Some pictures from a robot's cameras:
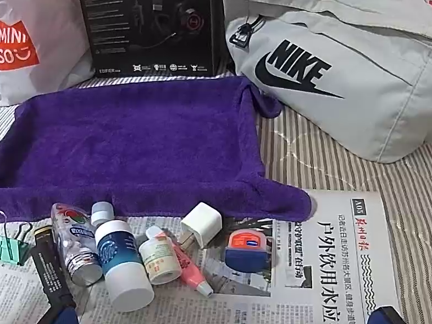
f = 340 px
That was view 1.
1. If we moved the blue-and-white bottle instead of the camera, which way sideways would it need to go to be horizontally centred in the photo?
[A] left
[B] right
B
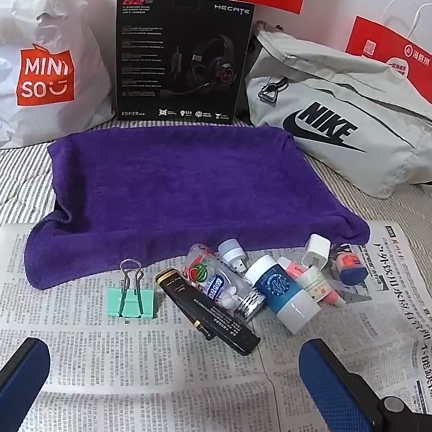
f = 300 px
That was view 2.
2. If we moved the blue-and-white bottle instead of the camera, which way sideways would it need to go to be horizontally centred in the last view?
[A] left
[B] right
A
